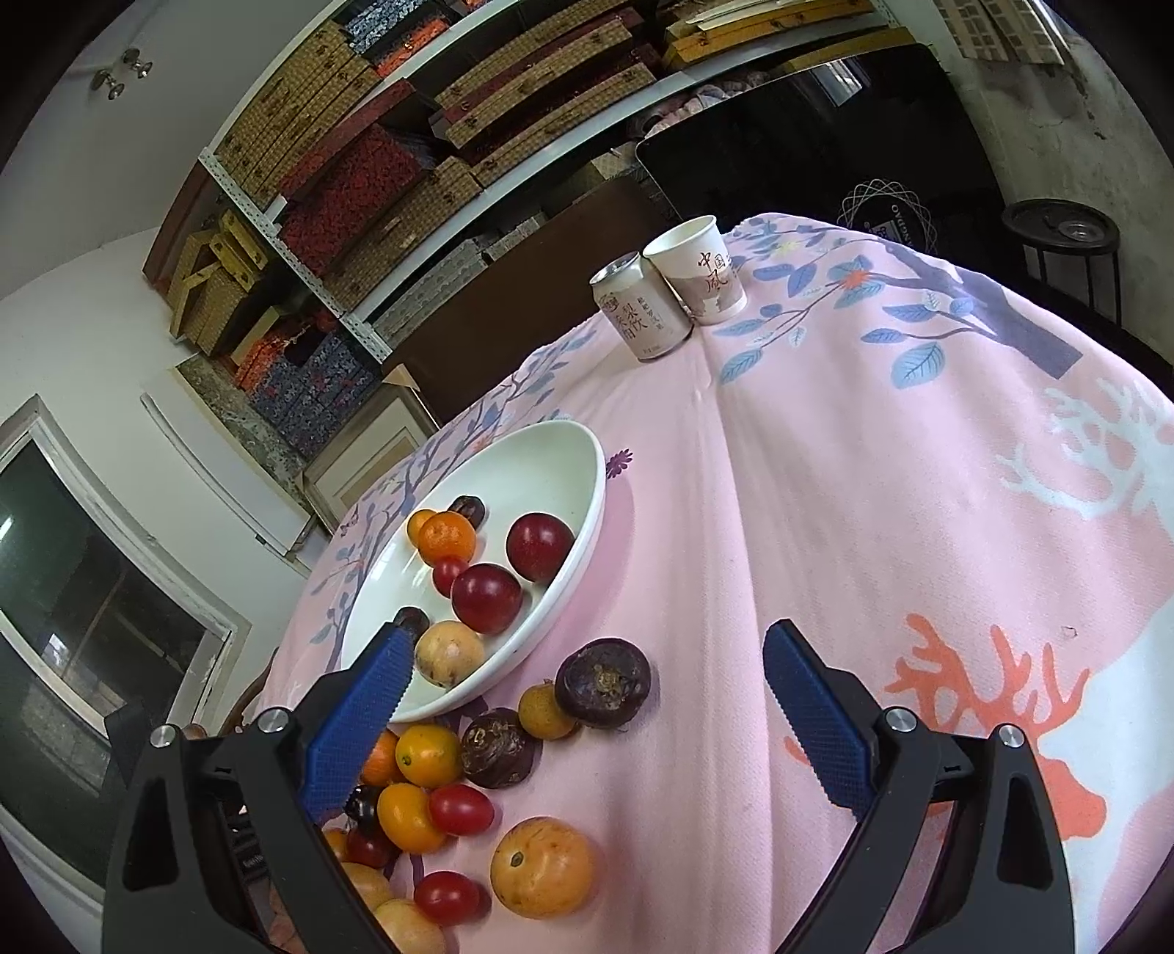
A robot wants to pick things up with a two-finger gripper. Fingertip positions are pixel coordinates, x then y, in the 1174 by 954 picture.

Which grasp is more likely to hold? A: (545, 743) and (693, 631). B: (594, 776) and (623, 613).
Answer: B

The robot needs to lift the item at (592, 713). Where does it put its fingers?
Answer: [[605, 757], [615, 630]]

